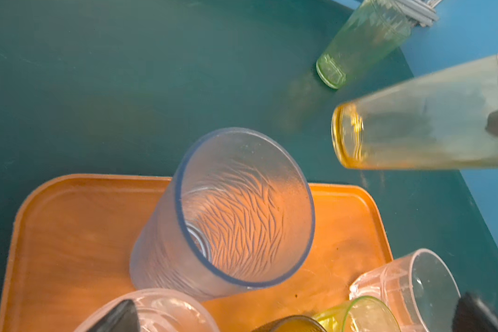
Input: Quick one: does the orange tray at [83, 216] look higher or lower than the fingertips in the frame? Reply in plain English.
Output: The orange tray at [83, 216] is higher in the frame.
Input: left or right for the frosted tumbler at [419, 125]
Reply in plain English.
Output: It's right for the frosted tumbler at [419, 125].
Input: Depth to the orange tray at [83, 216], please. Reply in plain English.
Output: The camera is 233 mm from the orange tray.
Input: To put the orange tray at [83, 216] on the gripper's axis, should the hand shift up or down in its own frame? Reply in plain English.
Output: For pointing at the orange tray at [83, 216], the required vertical shift in the gripper frame is down.
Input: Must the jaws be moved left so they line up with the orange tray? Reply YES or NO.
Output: YES
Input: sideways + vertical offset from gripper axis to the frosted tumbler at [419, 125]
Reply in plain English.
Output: The gripper should go 105 mm to the right and 26 mm down.
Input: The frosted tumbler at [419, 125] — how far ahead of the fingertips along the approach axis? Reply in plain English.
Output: Roughly 171 mm ahead of the tips.
